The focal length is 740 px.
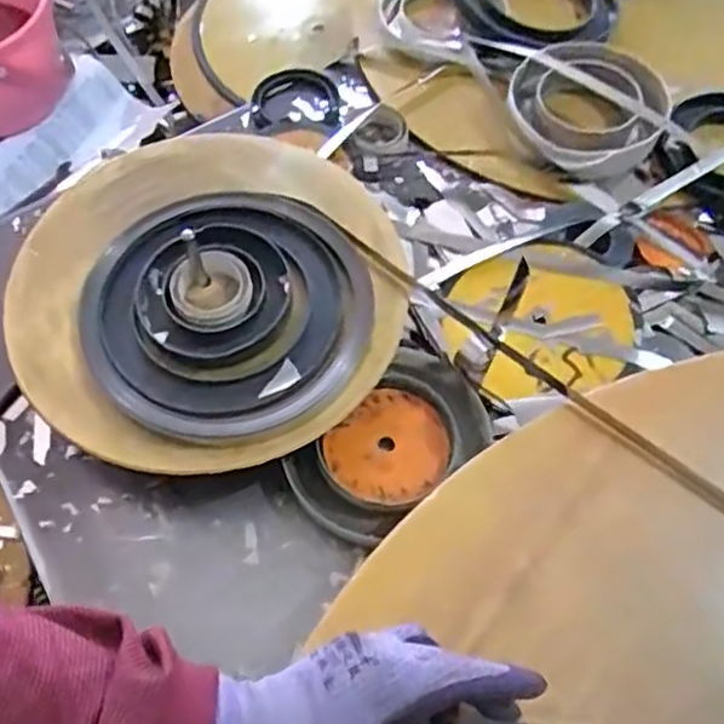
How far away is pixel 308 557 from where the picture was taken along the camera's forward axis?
492 millimetres

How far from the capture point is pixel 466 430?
1.730ft

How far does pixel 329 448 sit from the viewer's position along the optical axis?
51.6 cm

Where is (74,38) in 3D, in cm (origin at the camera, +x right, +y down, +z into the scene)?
(-39.8, -44.7, 100.7)

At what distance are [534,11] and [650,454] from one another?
0.476 meters

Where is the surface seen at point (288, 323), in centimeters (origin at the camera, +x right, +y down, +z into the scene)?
(-5.1, -2.6, 50.9)

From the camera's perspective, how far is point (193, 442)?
47.0cm

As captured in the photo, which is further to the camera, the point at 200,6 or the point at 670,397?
the point at 200,6

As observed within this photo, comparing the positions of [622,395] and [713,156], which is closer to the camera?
[622,395]

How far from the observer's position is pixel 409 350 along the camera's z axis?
55.4 cm

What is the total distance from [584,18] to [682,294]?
12.88 inches

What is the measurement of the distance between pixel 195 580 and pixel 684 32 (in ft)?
2.356

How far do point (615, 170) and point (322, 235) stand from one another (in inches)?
10.82

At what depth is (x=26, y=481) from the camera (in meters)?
0.510

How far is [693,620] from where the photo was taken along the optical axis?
43.0 cm

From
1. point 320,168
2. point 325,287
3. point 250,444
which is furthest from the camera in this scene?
point 320,168

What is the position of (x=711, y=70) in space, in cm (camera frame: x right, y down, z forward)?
(34.7, -29.0, 77.3)

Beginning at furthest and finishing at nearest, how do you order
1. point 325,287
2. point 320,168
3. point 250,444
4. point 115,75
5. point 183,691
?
point 115,75
point 320,168
point 325,287
point 250,444
point 183,691

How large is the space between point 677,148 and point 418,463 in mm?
375

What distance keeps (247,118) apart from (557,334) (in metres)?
0.352

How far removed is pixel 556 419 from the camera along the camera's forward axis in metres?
0.490

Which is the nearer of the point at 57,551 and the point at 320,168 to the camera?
the point at 57,551

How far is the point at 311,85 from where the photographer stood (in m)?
0.716
